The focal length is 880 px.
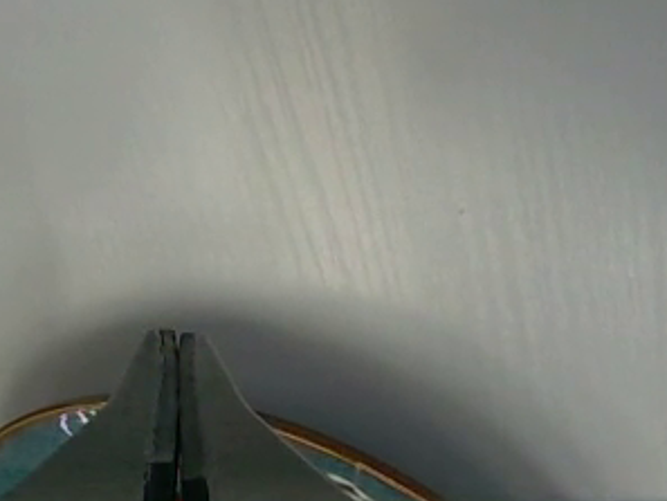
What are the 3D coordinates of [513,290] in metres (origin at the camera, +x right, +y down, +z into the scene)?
(0.040, 0.009, 0.210)

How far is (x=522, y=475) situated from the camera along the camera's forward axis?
0.234 metres

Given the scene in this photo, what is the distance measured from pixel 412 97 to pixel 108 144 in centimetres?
7.9

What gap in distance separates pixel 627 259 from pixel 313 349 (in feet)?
0.261

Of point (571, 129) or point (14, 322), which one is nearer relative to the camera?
point (571, 129)

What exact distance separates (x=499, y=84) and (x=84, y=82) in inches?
3.94

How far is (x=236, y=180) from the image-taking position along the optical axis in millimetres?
216

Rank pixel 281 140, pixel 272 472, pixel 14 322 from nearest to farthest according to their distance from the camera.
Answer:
pixel 272 472 → pixel 281 140 → pixel 14 322

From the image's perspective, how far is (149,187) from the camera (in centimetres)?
22.4

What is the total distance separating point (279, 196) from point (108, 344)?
78 millimetres

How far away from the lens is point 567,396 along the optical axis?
0.220 metres

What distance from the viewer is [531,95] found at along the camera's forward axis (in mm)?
189

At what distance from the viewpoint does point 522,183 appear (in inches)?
7.78

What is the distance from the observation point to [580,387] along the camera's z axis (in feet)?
0.714

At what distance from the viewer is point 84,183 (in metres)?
0.229

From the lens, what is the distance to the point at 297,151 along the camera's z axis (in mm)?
208

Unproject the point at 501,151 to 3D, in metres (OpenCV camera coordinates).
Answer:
(0.035, -0.021, 0.196)

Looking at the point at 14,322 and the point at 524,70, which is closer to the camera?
the point at 524,70

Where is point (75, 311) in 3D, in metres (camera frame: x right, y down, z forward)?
(-0.076, 0.018, 0.252)

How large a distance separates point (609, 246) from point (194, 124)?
9.8 centimetres

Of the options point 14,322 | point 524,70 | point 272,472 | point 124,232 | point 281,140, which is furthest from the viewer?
point 14,322

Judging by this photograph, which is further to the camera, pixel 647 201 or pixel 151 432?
pixel 647 201
